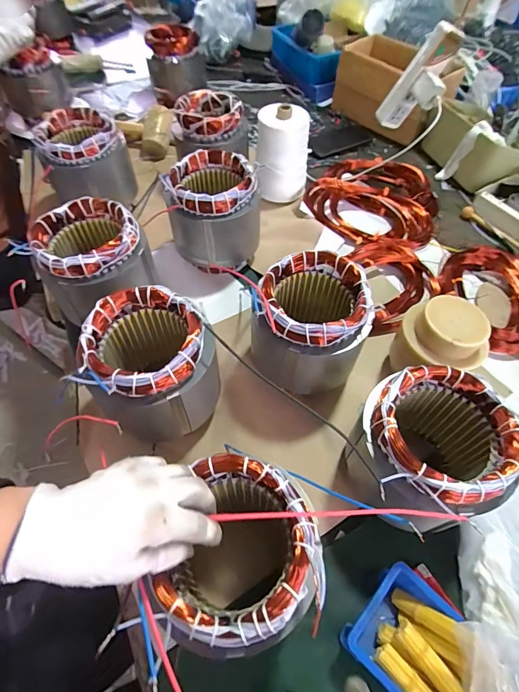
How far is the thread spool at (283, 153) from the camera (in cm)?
76.9
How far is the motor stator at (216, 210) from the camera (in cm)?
65.0
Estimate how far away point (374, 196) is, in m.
0.778
